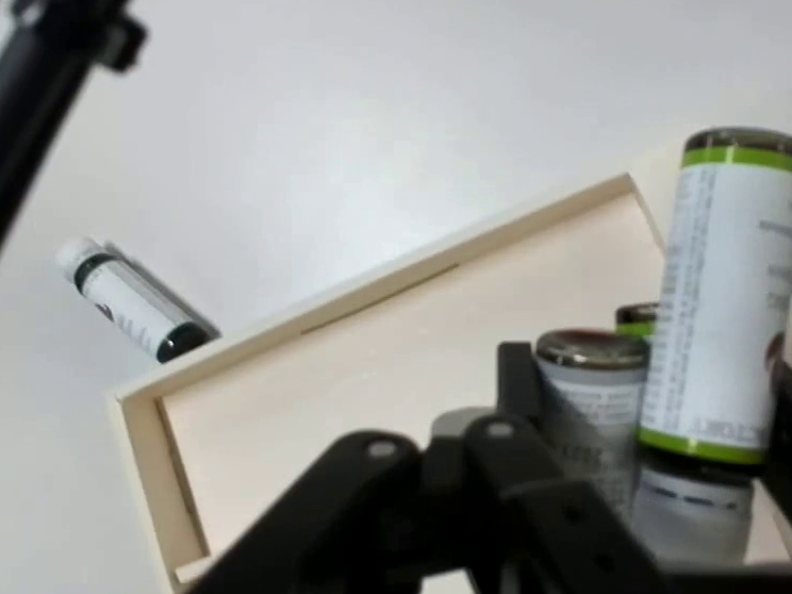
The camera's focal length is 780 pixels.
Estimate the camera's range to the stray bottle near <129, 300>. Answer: ~36.7 centimetres
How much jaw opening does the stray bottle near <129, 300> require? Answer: ~2.4 centimetres
